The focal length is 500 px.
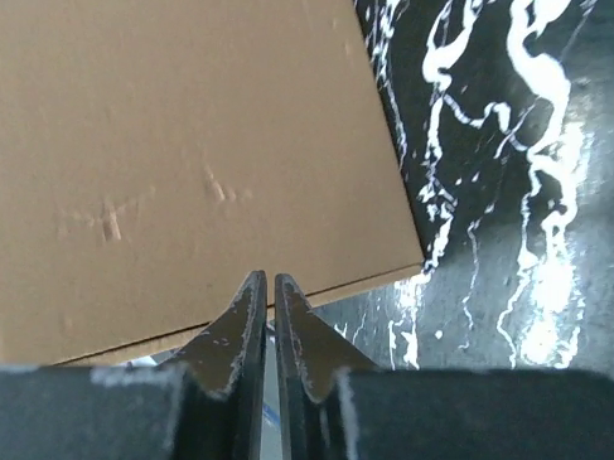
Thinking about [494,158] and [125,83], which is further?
[494,158]

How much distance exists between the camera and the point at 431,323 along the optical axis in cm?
24.4

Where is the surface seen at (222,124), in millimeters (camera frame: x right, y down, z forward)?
(-34, -43, 197)

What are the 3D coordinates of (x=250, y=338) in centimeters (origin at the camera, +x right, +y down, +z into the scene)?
(-1.1, 2.0, 9.3)

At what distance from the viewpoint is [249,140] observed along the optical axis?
7.97 inches

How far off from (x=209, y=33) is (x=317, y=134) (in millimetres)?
63

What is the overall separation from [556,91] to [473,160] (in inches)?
1.65

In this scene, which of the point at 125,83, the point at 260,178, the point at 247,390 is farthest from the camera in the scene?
the point at 260,178

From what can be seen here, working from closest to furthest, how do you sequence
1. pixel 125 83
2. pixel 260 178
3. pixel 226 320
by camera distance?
pixel 226 320 < pixel 125 83 < pixel 260 178

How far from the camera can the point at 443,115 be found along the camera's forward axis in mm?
221

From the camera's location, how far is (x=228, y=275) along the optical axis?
18.8 centimetres

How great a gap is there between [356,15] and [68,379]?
249 mm

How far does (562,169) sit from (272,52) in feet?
0.41

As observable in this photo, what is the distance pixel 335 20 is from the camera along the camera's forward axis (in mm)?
239

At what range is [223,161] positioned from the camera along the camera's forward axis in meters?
0.19

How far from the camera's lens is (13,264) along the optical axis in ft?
0.48

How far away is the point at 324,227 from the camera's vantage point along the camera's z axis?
0.708ft

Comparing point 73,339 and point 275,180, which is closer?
point 73,339

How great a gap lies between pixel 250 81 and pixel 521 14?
108 mm

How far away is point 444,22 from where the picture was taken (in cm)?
21.3

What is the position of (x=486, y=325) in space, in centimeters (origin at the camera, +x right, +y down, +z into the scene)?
(7.8, 4.2, 22.2)

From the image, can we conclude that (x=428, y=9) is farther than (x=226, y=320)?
Yes

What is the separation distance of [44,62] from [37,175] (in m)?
0.04
